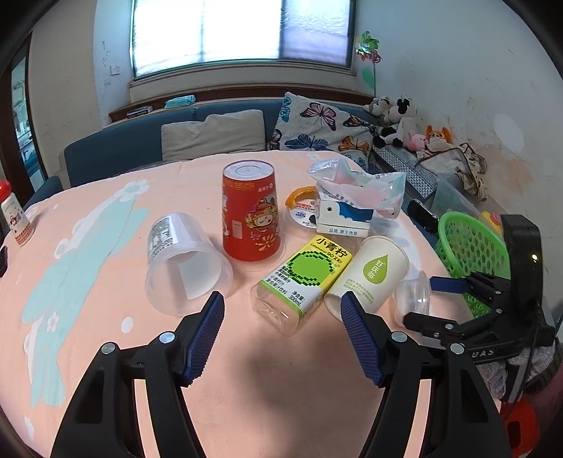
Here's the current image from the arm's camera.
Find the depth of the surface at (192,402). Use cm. 15.0 centimetres
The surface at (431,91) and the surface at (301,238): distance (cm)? 133.3 centimetres
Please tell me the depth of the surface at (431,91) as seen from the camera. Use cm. 81.8 centimetres
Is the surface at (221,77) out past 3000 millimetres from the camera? no
